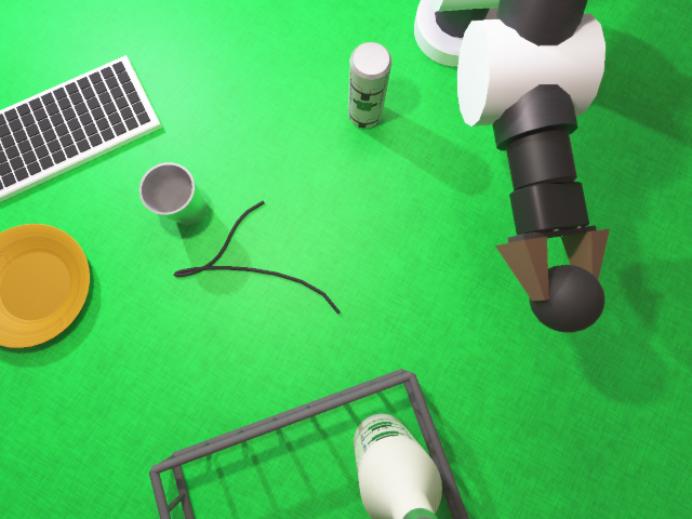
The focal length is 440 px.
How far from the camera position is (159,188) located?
59.8cm

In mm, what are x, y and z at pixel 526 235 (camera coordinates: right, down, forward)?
(166, -22, 406)

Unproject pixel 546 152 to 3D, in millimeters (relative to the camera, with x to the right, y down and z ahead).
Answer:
(189, -100, 414)

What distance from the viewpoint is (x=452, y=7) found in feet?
1.947

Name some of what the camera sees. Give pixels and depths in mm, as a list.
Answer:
- keyboard (71, 125): 652 mm
- ball (570, 300): 403 mm
- can (368, 83): 558 mm
- cup (172, 194): 628 mm

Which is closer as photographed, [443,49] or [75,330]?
[75,330]

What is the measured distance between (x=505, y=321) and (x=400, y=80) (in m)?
0.402

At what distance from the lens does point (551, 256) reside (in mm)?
643

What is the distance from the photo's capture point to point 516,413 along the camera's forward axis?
0.600 m

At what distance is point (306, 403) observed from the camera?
589 mm

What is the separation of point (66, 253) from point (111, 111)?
220 mm

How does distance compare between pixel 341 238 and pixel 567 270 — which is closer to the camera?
pixel 567 270

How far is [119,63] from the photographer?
2.207 ft

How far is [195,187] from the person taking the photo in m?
0.566

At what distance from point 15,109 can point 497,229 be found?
74.0 cm

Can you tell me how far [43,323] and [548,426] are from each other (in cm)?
70.3

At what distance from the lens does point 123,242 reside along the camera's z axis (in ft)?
2.087
